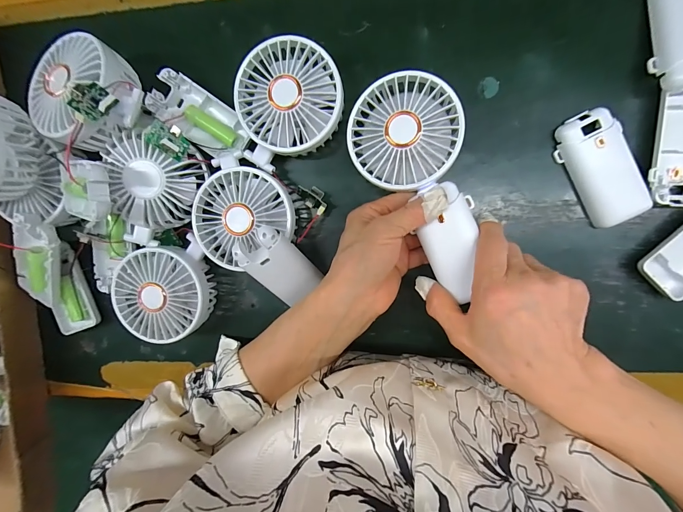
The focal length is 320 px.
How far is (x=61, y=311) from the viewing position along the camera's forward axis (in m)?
0.334

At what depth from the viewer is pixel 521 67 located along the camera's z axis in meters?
0.267

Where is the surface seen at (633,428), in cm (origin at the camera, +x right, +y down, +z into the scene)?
(17.6, 10.4, 19.4)

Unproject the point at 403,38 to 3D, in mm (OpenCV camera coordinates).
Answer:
(54, -188, 278)

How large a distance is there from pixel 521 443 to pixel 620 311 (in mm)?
181

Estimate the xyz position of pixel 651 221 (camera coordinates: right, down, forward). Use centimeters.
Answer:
(26.3, -2.9, 27.3)

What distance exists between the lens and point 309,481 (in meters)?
0.171

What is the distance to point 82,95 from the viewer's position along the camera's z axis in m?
0.231

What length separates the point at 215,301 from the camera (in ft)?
1.052

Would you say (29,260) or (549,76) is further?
(29,260)

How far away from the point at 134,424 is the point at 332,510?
19.9 centimetres

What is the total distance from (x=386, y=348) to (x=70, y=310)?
0.327m

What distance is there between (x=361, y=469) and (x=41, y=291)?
347 millimetres

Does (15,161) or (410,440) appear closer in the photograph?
(410,440)

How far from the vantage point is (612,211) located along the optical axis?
264 mm

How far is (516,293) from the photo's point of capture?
0.655 ft

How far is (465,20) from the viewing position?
0.269 metres

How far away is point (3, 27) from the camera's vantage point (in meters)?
0.328

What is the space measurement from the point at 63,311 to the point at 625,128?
0.552m

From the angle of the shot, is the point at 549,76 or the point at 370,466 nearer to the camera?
the point at 370,466

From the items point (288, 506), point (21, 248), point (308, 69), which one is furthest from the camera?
point (21, 248)

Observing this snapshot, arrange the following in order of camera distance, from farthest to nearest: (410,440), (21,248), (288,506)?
(21,248)
(410,440)
(288,506)

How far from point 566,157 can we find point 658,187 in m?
0.072
